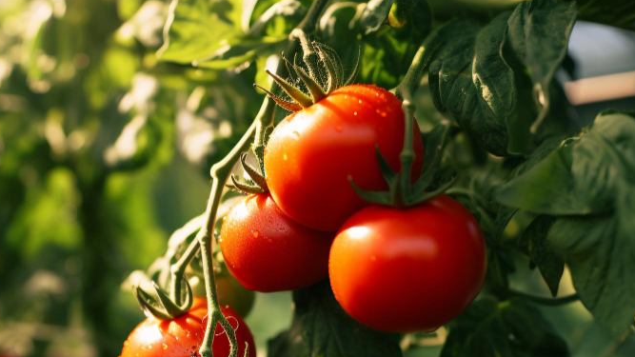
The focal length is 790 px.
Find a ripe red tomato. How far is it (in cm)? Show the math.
Location: (335, 153)
Opposite edges: (278, 203), (398, 100)
Span in the image = sqrt((398 - 278)**2 + (203 - 100)**2) = 158 px
True span ~ 7.0 cm
Depth = focal length * true span / span in the image = 790 * 7.0 / 158 = 35.0 cm
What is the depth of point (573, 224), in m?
0.318
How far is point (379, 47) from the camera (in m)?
0.413
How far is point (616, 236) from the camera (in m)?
0.303
